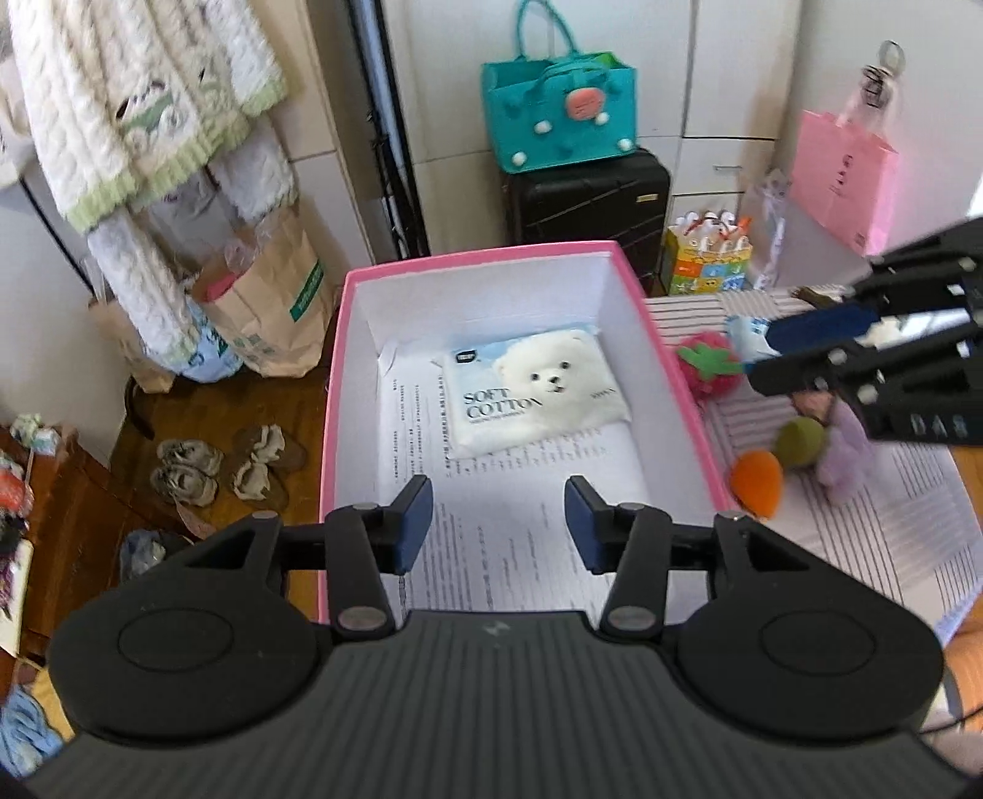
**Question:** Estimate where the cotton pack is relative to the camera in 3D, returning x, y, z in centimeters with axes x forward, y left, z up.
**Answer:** (34.4, -1.4, -0.9)

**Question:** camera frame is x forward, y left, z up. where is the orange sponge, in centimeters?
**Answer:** (27.8, -18.2, -6.7)

